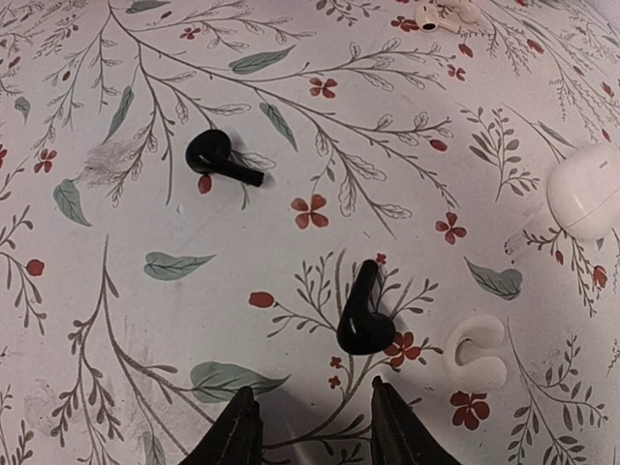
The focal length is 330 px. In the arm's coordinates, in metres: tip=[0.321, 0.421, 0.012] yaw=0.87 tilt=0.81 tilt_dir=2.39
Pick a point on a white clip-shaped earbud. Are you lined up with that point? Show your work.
White clip-shaped earbud: at (480, 375)
Spot straight below the gripper: (314, 397)
Offset right in the picture ≈ 0.056 m
Offset up in the picture ≈ 0.002 m
Picture right, in the arm's axes = (cos(yaw), sin(yaw)) = (cos(0.87), sin(0.87)) = (0.645, 0.764)
Picture up, in the arm's axes = (-sin(yaw), cos(yaw)) = (-0.764, 0.645)
Move = offset right × picture right + offset up × picture up = 0.056 × (0.645, 0.764) + 0.002 × (-0.764, 0.645) = (0.035, 0.044) m
New position = tip + move = (0.321, 0.421) + (0.035, 0.044) = (0.356, 0.465) m
Length of the move = √(0.035² + 0.044²) = 0.056 m
Lined up (within 0.02 m)? 0.056 ≥ 0.02, so no
